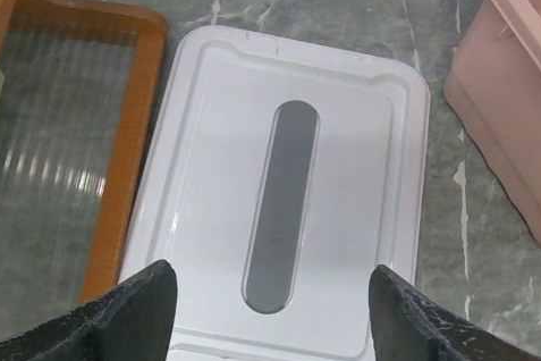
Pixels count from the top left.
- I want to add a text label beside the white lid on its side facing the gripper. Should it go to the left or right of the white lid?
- Right.
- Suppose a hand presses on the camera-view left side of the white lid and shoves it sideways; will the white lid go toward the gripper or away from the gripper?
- Toward the gripper.
